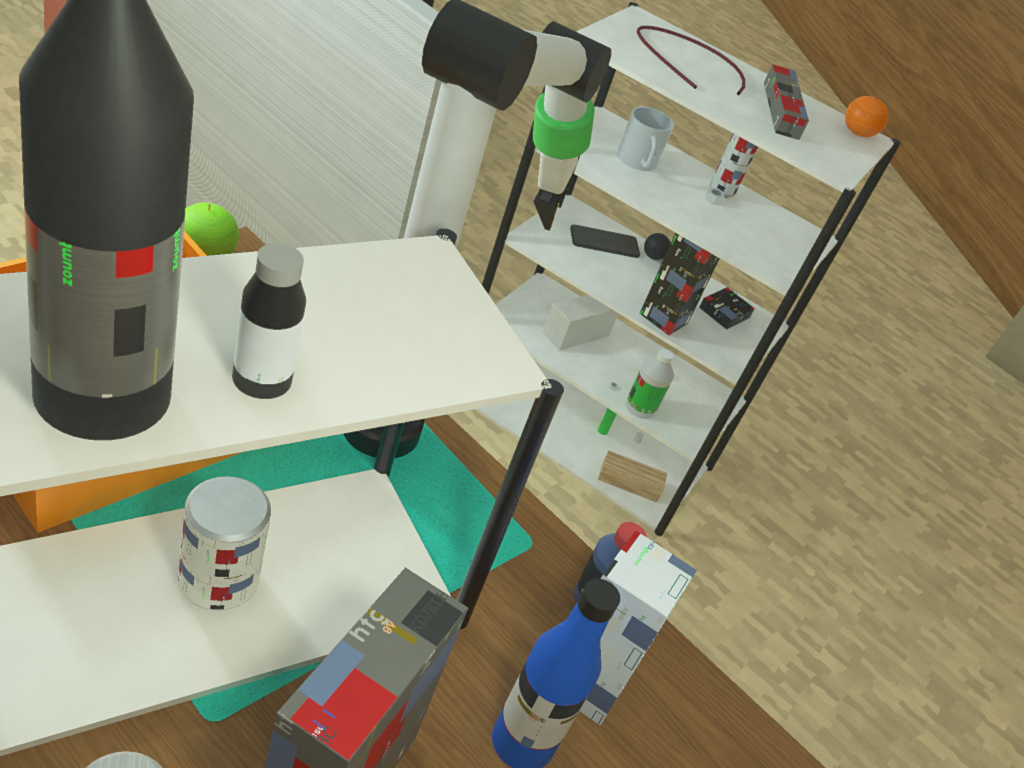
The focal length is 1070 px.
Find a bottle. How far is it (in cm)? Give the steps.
Pixel: (270, 323)
Endpoints: (239, 316), (301, 325)
Apparent size = sqrt((301 - 239)^2 + (325 - 316)^2) = 63 px
Real size ≈ 4.2 cm
Depth = focal length * real size / apparent size = 1070 * 4.2 / 63 = 71.3 cm
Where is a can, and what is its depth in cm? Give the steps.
Pixel: (223, 542)
Endpoints: (217, 609), (231, 477)
Apparent size = sqrt((231 - 217)^2 + (609 - 477)^2) = 133 px
Real size ≈ 12.4 cm
Depth = focal length * real size / apparent size = 1070 * 12.4 / 133 = 99.8 cm
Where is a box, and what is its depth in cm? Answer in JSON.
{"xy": [371, 683], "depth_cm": 75.9}
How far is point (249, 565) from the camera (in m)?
0.962
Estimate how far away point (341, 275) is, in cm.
88.7
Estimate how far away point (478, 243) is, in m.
2.906
